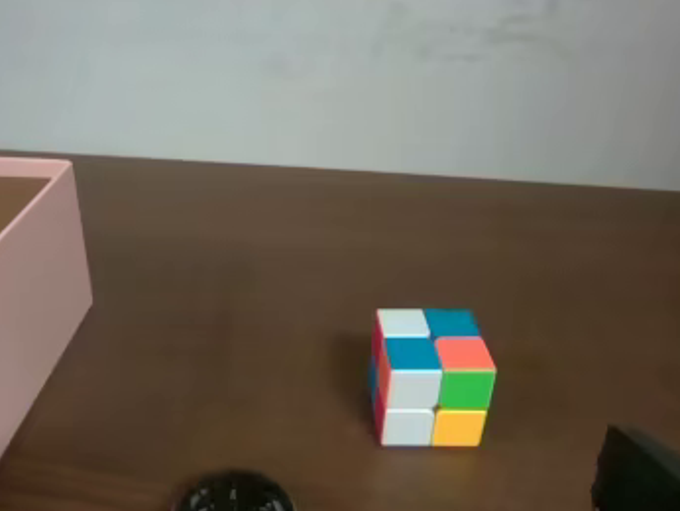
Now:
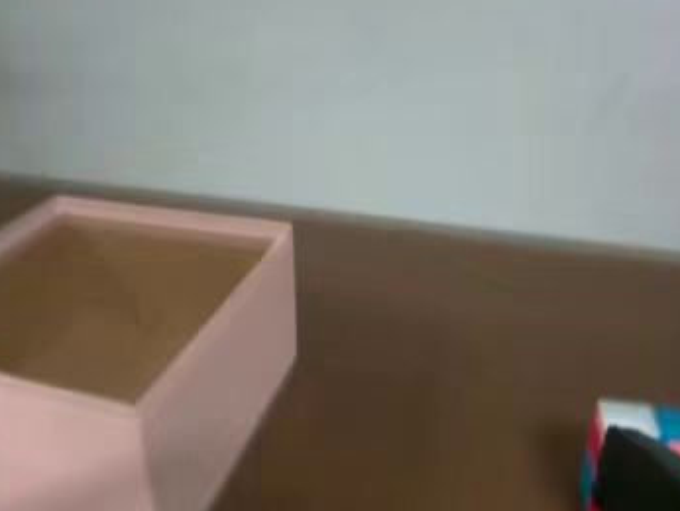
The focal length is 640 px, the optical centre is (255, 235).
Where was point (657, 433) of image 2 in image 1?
[427, 333]
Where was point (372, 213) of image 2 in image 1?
[172, 156]
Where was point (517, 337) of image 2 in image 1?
[311, 263]
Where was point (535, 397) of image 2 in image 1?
[326, 317]
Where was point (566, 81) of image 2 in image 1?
[347, 16]
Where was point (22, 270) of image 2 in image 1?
out of view
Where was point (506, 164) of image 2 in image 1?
[297, 100]
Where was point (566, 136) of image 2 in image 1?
[350, 71]
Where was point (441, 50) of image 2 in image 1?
out of view
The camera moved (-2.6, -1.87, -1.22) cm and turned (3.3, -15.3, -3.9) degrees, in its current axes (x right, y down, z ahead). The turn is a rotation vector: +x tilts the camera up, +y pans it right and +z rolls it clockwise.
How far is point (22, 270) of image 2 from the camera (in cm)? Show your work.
In image 1: out of view, so can't triangulate
Depth: about 44.3 cm
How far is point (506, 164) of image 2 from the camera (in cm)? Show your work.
In image 1: (297, 100)
Lens distortion: small
With the camera's turn undone = (297, 100) rotated by (-3.3, 15.3, 3.9) degrees = (483, 141)
Disparity in x = 483 - 506 = -23 px
Pixels from centre = 483 - 255 = 228 px
Depth = (focal length * move right - pixels from centre * move ahead) / disparity = (640 * (-2.6) - 228 * (-1.22)) / (-23) = (-1664 - (-278.16)) / (-23) = -1385.84 / (-23) = 60.3 cm
